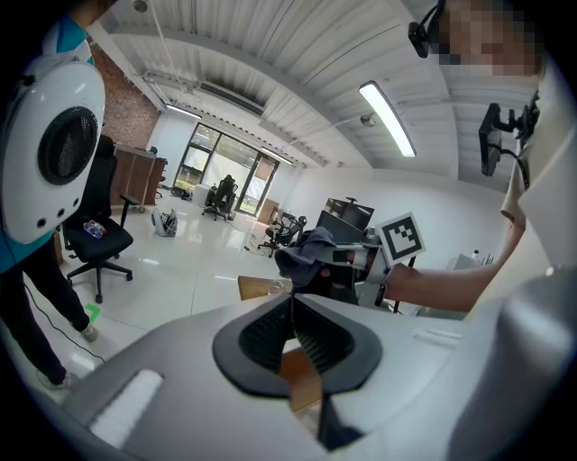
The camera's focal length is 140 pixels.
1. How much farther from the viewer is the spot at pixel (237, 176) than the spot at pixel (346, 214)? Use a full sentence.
Behind the spot at pixel (346, 214), at a greater camera distance, sits the spot at pixel (237, 176), by 7.7 ft.
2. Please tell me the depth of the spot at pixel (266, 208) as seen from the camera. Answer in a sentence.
The distance between the camera and the spot at pixel (266, 208) comes out to 17.6 ft.
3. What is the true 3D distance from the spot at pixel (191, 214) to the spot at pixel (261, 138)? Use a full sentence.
The distance separating the spot at pixel (191, 214) and the spot at pixel (261, 138) is roughly 11.4 ft.
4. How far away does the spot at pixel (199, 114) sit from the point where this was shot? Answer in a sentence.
The distance between the camera and the spot at pixel (199, 114) comes out to 10.5 ft.
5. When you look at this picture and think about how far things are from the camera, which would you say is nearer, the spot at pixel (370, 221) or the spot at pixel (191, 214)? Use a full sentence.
In the comparison between the spot at pixel (370, 221) and the spot at pixel (191, 214), the closer to the camera is the spot at pixel (370, 221).
